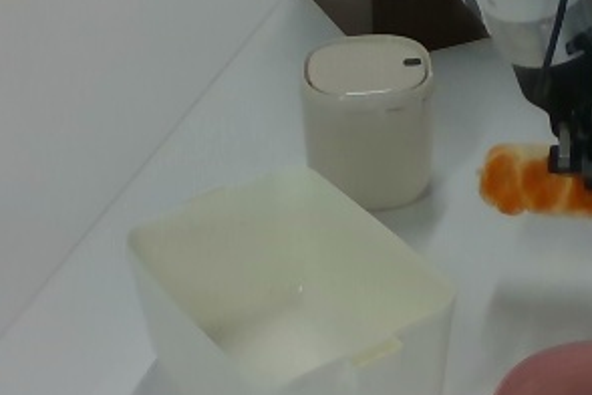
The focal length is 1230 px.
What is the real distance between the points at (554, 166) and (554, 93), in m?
0.063
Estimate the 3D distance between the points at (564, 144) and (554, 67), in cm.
7.3
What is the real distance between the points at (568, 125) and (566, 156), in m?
0.024
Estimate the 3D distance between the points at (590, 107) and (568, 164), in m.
0.050
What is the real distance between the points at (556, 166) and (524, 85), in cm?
7.0
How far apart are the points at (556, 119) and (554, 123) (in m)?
0.005
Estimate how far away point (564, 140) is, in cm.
97.3
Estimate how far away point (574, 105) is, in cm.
95.2
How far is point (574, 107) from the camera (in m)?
0.954
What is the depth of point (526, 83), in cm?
95.4
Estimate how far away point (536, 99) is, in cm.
96.3
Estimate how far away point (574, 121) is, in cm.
96.5
